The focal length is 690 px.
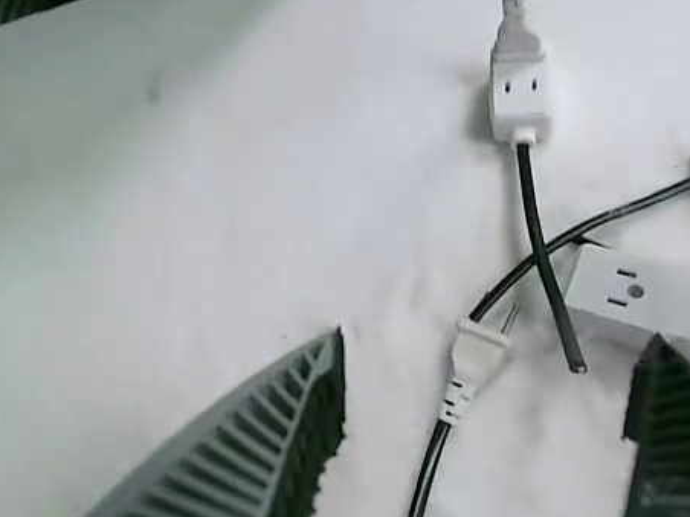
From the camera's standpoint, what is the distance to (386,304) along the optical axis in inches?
11.23

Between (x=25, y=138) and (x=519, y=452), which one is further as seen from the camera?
(x=25, y=138)

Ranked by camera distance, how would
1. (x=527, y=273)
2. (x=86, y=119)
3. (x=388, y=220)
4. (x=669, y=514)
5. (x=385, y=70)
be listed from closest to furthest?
(x=669, y=514) → (x=527, y=273) → (x=388, y=220) → (x=385, y=70) → (x=86, y=119)

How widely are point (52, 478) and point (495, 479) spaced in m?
0.179

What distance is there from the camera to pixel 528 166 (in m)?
0.284

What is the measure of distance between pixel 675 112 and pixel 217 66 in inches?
9.48

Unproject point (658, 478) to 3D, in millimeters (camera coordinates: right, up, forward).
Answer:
(40, -28, 88)

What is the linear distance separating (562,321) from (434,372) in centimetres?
5.3

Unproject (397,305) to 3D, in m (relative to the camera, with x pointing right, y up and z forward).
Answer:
(0.022, -0.019, 0.283)

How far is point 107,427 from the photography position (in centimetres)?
29.8

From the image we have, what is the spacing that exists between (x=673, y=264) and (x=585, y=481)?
8.8 cm

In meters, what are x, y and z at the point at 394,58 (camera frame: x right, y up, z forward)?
(0.026, 0.104, 0.352)

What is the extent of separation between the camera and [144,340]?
0.313 meters

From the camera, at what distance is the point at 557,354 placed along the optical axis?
25.4cm

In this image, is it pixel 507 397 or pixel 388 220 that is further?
pixel 388 220

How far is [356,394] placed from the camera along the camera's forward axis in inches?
10.69

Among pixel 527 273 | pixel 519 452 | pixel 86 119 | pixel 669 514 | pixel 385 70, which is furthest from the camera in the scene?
pixel 86 119

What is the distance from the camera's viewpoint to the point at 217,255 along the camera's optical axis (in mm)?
324

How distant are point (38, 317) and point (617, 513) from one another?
0.264 m

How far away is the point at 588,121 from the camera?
298mm

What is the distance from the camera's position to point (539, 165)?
0.966 ft

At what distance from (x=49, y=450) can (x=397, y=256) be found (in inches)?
6.53

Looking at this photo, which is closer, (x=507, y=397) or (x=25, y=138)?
(x=507, y=397)
